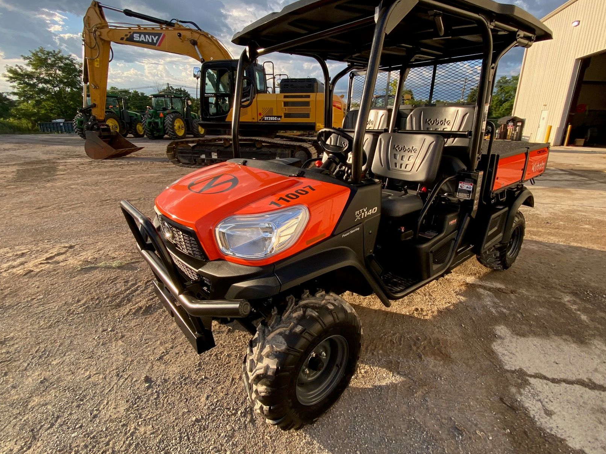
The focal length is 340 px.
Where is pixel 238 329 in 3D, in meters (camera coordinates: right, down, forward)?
(-0.39, 0.62, 2.09)

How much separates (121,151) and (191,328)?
10.8m

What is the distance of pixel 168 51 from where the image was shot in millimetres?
10836

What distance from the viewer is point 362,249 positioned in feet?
6.61

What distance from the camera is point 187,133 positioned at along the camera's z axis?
644 inches

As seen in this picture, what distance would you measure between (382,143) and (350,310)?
1656mm

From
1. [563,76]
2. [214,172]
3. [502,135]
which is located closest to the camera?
[214,172]

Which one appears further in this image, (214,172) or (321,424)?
(214,172)

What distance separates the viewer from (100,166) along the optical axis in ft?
31.1

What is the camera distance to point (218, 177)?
2.19m

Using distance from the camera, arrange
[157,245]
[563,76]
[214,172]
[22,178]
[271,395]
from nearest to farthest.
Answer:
[271,395], [157,245], [214,172], [22,178], [563,76]

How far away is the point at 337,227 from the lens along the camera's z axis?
6.00 feet

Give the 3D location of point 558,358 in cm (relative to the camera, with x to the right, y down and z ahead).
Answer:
(171, 88, 223)

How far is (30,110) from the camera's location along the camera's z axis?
32.9 meters

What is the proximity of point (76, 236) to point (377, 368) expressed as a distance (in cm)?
387

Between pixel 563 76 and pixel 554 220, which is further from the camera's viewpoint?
pixel 563 76

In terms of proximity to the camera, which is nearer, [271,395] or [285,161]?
[271,395]

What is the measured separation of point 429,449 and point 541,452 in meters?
0.53

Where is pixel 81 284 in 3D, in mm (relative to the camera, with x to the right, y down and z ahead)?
(-1964, 509, 3068)

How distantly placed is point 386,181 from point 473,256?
162cm

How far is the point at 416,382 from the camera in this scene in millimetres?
2039

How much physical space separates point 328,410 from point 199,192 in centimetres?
144

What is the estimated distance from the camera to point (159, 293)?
2.08 meters
